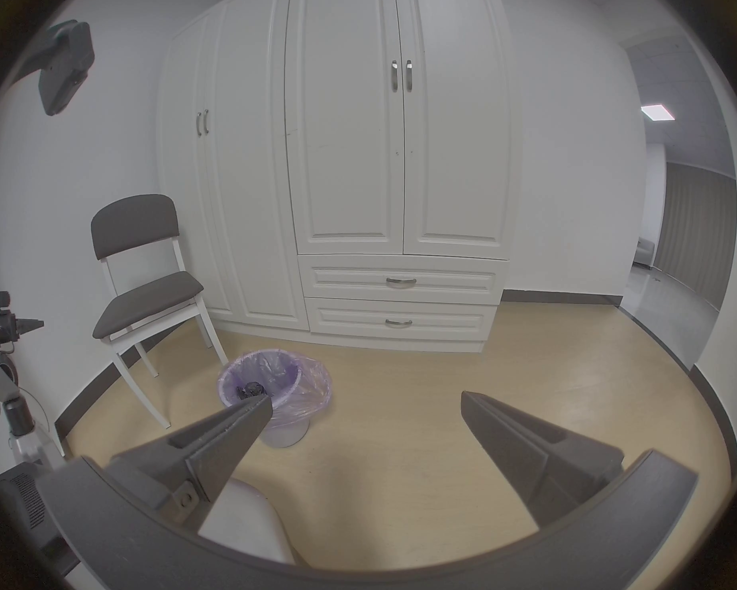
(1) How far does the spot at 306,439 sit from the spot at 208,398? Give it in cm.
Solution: 45.3 centimeters
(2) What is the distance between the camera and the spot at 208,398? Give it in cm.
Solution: 63.6 centimeters
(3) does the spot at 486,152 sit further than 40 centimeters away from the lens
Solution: yep
